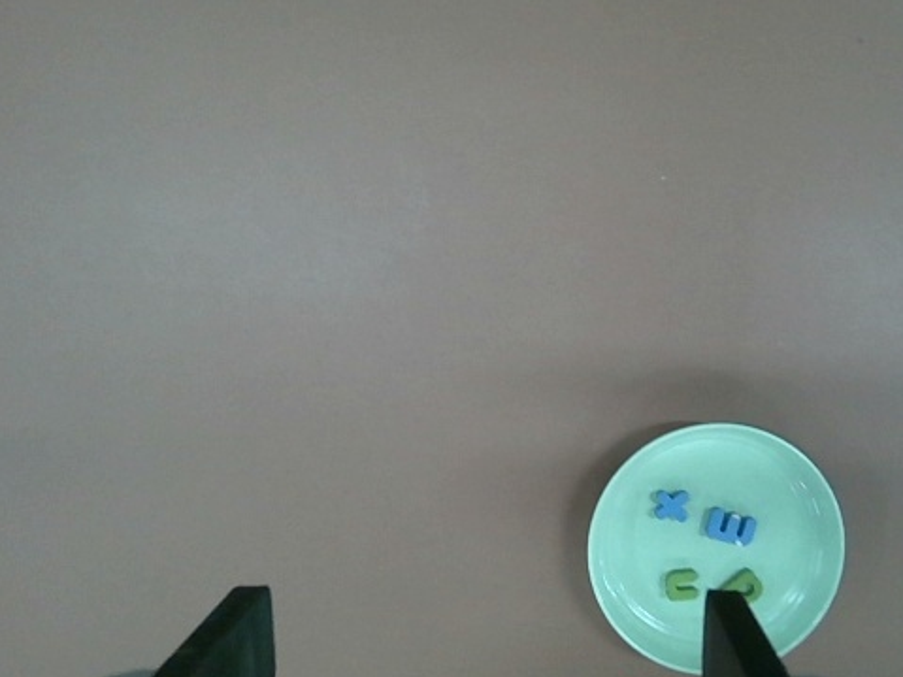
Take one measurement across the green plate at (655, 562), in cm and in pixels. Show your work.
Actual size ≈ 19.8 cm
Opposite edges: (591, 571), (840, 517)
Size in the image = √((840 − 591)² + (571 − 517)²) = 255 px
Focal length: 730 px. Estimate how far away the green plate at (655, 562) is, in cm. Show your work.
Distance from the camera = focal length × actual size ÷ size in the image = 730 × 19.8 ÷ 255 = 56.7 cm
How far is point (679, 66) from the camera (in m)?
0.565
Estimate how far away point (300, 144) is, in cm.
55.9
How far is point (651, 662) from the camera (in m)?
0.597
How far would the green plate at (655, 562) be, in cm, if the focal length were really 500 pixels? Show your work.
Distance from the camera = focal length × actual size ÷ size in the image = 500 × 19.8 ÷ 255 = 38.8 cm
